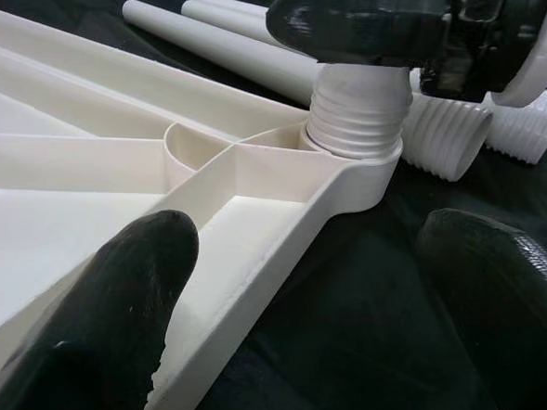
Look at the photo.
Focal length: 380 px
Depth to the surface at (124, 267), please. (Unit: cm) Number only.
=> 6.8
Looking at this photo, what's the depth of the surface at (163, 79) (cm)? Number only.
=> 21.8
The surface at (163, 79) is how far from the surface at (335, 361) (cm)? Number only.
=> 17.5
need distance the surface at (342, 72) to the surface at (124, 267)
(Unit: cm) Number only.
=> 12.1
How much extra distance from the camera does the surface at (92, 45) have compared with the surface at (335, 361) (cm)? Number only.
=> 9.0
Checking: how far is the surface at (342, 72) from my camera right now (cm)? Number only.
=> 15.4
